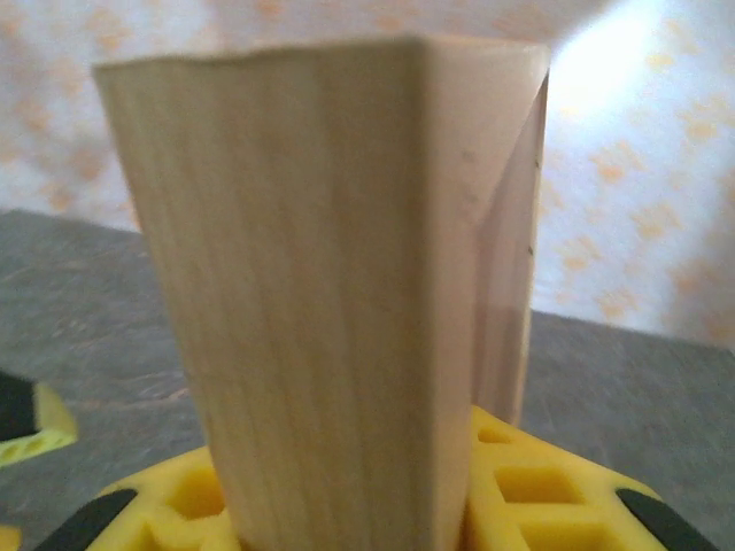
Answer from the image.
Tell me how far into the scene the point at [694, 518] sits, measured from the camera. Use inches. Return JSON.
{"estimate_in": 15.6}
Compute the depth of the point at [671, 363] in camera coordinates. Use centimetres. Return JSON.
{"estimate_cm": 57.4}
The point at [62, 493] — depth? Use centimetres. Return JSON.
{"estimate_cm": 35.6}
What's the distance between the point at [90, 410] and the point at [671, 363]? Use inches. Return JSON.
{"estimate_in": 26.4}
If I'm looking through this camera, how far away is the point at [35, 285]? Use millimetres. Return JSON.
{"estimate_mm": 568}
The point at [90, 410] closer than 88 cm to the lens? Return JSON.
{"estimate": true}
